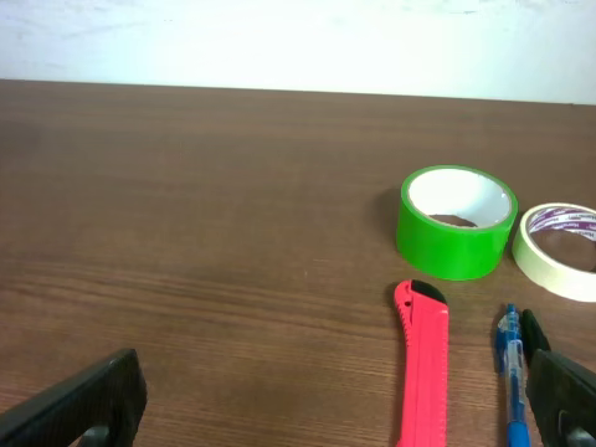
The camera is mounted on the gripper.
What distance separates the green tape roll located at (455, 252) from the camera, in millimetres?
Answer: 296 millimetres
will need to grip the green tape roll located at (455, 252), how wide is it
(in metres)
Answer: 0.083 metres
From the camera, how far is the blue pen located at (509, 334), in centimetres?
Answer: 26.7 centimetres
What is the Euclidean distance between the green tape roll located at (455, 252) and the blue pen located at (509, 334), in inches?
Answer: 2.6 inches
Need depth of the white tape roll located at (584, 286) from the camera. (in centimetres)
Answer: 29.0 centimetres
